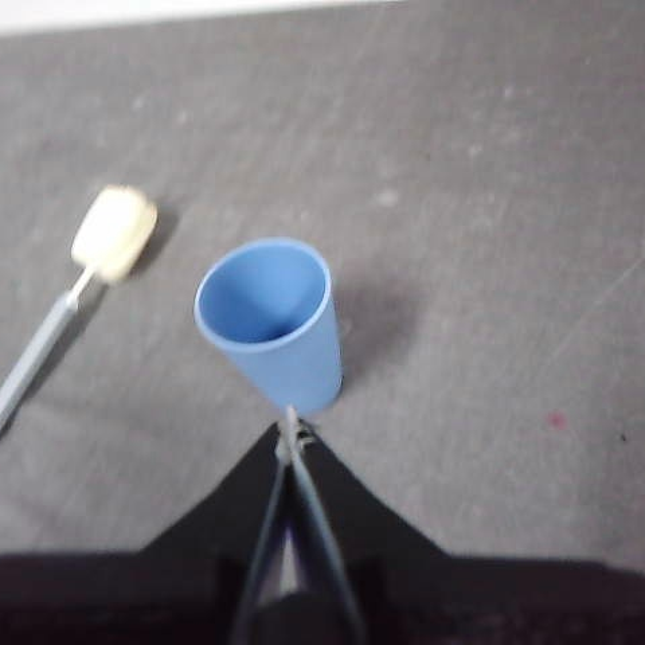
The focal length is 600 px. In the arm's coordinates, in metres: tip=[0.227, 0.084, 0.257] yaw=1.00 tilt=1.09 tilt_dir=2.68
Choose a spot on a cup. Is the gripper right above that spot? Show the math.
Cup: at (273, 324)
Spot straight below the gripper: below the image
Gap right in the image ~ -0.052 m
Gap up in the image ~ 0.201 m
Image right, in the arm's axes = (cos(yaw), sin(yaw)) = (cos(1.00), sin(1.00)) = (0.540, 0.841)
Image up, in the arm's axes = (-sin(yaw), cos(yaw)) = (-0.841, 0.540)
Move = gap right * image right + gap up * image up = -0.052 * (0.540, 0.841) + 0.201 * (-0.841, 0.540) = (-0.197, 0.065) m
Target = tip + move = (0.227, 0.084) + (-0.197, 0.065) = (0.030, 0.149) m
Length of the move = sqrt((-0.197)**2 + 0.065**2) = 0.207 m
Lined up (within 0.02 m)? 0.207 >= 0.02, so no
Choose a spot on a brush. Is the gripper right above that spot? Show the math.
Brush: at (51, 337)
Spot straight below the gripper: below the image
Gap right in the image ~ -0.254 m
Gap up in the image ~ 0.254 m
Image right, in the arm's axes = (cos(yaw), sin(yaw)) = (cos(1.00), sin(1.00)) = (0.540, 0.841)
Image up, in the arm's axes = (-sin(yaw), cos(yaw)) = (-0.841, 0.540)
Move = gap right * image right + gap up * image up = -0.254 * (0.540, 0.841) + 0.254 * (-0.841, 0.540) = (-0.351, -0.076) m
Target = tip + move = (0.227, 0.084) + (-0.351, -0.076) = (-0.124, 0.008) m
Length of the move = sqrt((-0.351)**2 + (-0.076)**2) = 0.359 m
Lined up (within 0.02 m)? 0.359 >= 0.02, so no
